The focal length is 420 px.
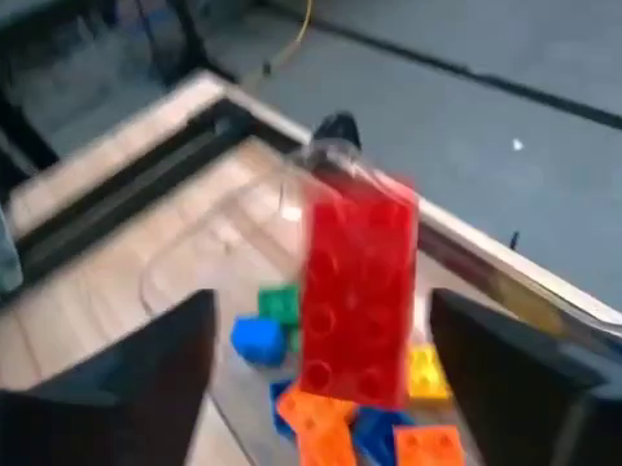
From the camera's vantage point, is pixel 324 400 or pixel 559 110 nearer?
pixel 324 400

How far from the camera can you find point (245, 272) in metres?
0.38

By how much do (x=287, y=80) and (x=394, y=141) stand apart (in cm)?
79.1

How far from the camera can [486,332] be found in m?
0.08

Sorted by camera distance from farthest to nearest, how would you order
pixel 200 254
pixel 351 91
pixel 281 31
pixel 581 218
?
pixel 281 31, pixel 351 91, pixel 581 218, pixel 200 254

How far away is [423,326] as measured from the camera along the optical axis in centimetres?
31.2

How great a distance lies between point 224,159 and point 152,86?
7.482ft

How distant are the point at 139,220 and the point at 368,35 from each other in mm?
2292

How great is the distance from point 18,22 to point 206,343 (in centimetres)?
72.5

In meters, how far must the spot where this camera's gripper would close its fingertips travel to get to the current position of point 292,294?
0.22

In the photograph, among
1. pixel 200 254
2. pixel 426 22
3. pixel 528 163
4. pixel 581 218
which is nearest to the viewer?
pixel 200 254

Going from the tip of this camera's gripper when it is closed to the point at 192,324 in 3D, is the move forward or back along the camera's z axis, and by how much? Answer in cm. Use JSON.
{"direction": "back", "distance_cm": 2.5}

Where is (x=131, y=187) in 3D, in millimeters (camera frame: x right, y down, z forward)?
(-206, -53, 473)

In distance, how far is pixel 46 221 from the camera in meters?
0.45

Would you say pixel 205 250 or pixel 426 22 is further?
pixel 426 22

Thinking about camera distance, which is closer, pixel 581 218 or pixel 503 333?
pixel 503 333

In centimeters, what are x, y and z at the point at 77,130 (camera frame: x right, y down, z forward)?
(-132.6, -58.4, 230.7)

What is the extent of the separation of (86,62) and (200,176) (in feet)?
9.93

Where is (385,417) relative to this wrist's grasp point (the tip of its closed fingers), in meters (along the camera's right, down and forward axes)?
(0.041, 0.095, 0.152)

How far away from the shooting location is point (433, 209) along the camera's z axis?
371 millimetres

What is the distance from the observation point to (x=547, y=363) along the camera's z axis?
6.8 cm

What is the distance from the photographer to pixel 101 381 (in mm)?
60

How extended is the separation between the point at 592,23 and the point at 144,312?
2469 mm

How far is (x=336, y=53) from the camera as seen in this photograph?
2319 millimetres

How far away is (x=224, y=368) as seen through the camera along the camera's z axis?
1.056 ft

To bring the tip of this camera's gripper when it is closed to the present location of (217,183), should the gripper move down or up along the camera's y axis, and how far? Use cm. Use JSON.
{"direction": "up", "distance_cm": 7.4}

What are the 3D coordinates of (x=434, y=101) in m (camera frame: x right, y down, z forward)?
(0.545, -0.583, 1.902)
